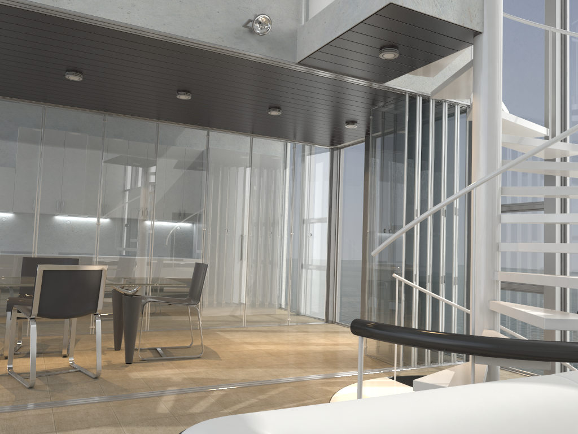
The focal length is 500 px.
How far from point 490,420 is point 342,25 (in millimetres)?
3057

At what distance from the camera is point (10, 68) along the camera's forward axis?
467 centimetres

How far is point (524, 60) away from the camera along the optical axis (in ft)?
16.2

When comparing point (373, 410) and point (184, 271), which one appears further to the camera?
point (184, 271)

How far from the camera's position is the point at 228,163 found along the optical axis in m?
6.92

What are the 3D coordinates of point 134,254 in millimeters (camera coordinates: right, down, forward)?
(-1947, 465, 6291)

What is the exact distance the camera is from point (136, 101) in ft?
18.5

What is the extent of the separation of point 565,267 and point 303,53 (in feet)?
9.70

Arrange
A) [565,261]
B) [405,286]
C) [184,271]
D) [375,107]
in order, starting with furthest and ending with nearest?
[184,271] → [375,107] → [405,286] → [565,261]

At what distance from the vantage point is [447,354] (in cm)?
512

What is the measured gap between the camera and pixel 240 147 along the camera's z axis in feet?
23.1

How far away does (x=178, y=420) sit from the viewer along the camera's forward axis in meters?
3.16

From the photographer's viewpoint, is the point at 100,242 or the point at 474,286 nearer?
the point at 474,286

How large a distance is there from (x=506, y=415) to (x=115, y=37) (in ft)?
12.2

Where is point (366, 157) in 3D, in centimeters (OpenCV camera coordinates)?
(108, -82, 696)

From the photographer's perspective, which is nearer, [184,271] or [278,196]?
[184,271]

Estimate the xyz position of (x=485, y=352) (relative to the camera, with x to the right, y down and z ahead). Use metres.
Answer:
(0.97, 0.67, 2.48)

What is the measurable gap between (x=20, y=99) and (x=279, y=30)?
3.36 meters

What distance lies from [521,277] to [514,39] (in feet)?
9.74

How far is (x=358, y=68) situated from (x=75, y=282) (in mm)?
2939

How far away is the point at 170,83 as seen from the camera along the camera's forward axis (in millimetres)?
4949

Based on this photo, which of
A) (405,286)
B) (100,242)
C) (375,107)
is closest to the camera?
(405,286)

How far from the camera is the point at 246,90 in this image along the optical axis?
5080 millimetres
